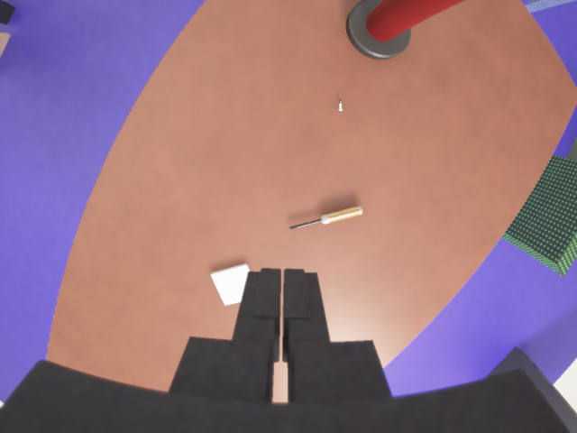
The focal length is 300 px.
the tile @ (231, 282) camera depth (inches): 17.2
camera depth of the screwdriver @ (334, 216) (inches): 16.0
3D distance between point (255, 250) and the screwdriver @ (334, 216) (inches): 4.9
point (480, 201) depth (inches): 16.8
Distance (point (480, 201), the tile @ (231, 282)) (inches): 17.0
